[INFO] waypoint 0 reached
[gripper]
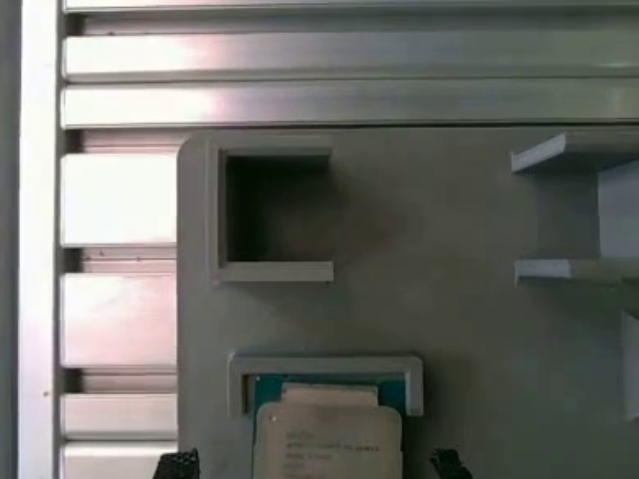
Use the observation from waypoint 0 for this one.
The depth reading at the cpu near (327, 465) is 19.1 centimeters.
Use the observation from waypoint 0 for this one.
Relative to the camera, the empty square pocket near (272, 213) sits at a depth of 20.8 centimeters.
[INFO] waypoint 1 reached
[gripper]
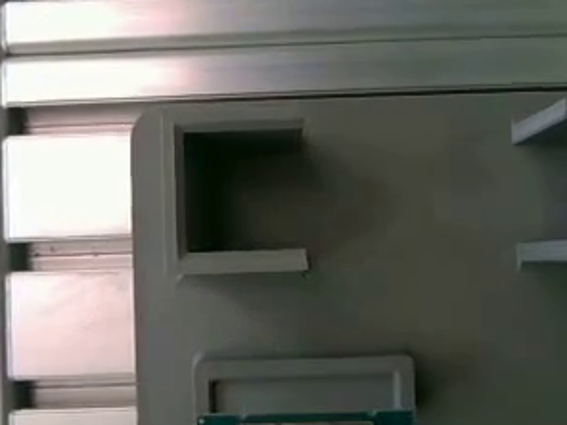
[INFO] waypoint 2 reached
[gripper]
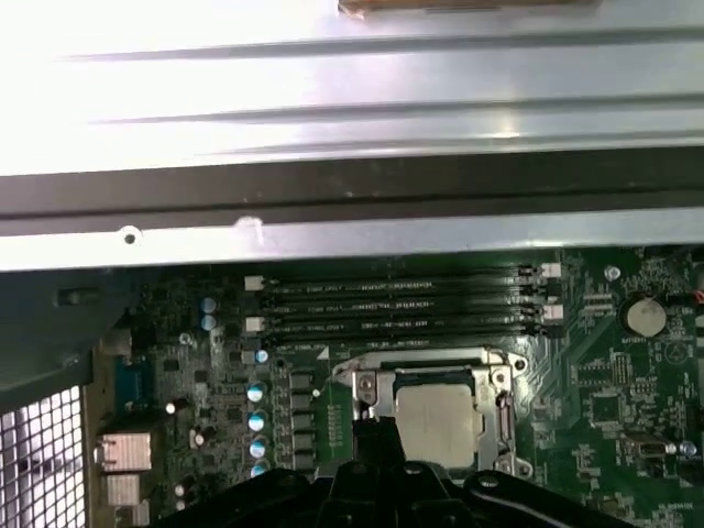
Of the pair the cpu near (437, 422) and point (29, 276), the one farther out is the cpu near (437, 422).
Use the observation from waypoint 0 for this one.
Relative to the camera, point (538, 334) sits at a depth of 21.1 centimeters.
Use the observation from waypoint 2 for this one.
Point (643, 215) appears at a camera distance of 8.2 centimeters.
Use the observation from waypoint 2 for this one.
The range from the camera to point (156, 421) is 21.6 centimeters.
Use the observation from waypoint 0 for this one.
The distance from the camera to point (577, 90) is 22.0 centimeters.
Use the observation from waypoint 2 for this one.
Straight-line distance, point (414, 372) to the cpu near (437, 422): 2.8 centimeters.
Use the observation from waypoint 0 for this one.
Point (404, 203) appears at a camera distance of 21.0 centimeters.
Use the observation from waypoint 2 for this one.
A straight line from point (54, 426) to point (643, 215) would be 21.5 centimeters long.
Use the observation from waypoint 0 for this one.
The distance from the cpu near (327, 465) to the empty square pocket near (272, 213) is 7.8 centimeters.
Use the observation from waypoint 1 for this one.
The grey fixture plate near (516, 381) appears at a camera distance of 21.3 centimeters.
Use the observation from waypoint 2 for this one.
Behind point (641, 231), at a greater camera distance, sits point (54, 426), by 9.6 centimeters.
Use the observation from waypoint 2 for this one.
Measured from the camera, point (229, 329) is 23.2 centimeters away.
